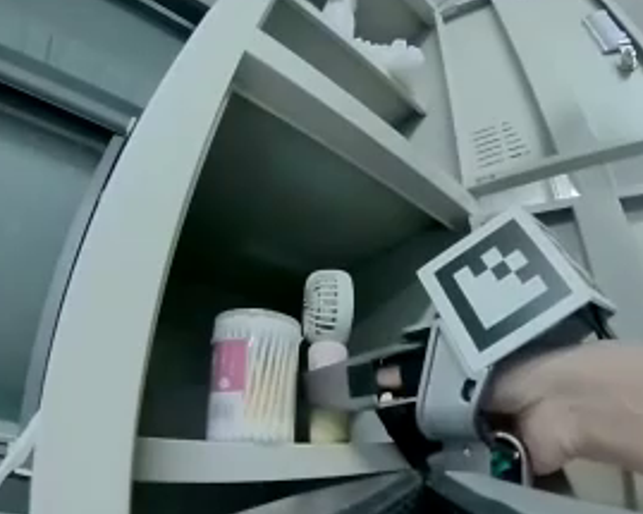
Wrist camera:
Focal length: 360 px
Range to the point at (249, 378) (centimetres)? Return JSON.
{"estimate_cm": 20.2}

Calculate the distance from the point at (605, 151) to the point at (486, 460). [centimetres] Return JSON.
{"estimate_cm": 30.8}

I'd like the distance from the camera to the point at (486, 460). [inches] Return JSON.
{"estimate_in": 5.5}

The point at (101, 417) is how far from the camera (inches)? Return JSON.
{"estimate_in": 4.1}

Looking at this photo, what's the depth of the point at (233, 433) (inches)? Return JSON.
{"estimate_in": 7.4}

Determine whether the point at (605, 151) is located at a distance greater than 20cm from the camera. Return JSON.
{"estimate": true}

